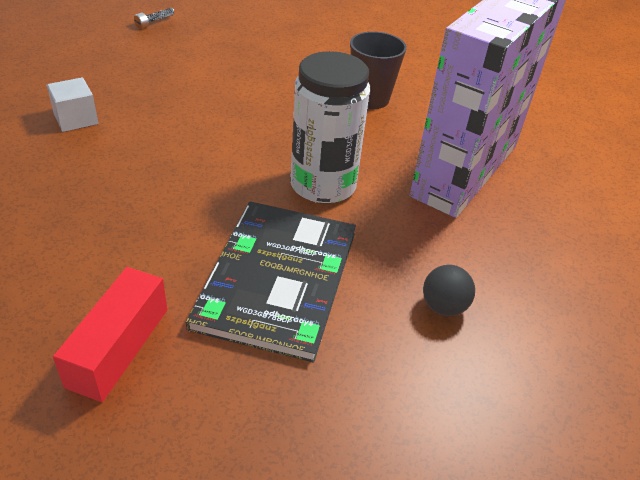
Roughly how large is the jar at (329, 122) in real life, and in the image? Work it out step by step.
Real size ≈ 16.1 cm
Opposite edges: (324, 203), (334, 51)
Size in the image = √((334 - 324)² + (203 - 51)²) = 152 px
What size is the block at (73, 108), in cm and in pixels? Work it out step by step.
Real size ≈ 5.9 cm
Opposite edges: (67, 80), (78, 128)
Size in the image = √((78 - 67)² + (128 - 80)²) = 49 px
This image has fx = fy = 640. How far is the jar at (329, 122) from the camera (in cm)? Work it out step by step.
Depth = focal length × real size / size in the image = 640 × 16.1 / 152 = 67.8 cm
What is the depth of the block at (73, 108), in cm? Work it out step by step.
Depth = focal length × real size / size in the image = 640 × 5.9 / 49 = 77.1 cm
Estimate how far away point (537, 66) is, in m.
0.721
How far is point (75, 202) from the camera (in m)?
0.690
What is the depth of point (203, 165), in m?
0.752
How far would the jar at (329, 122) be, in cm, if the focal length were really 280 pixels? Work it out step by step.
Depth = focal length × real size / size in the image = 280 × 16.1 / 152 = 29.7 cm
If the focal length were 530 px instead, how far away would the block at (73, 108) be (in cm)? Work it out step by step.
Depth = focal length × real size / size in the image = 530 × 5.9 / 49 = 63.8 cm
